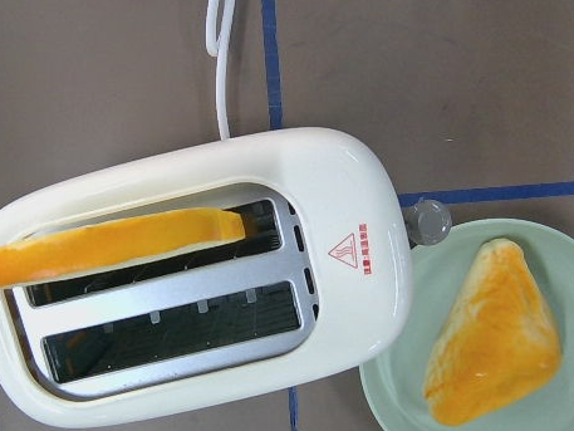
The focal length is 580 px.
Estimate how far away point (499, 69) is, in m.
0.426
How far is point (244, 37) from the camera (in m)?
0.424
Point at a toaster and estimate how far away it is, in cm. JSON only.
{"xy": [280, 308], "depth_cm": 32.9}
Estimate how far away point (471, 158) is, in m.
0.435
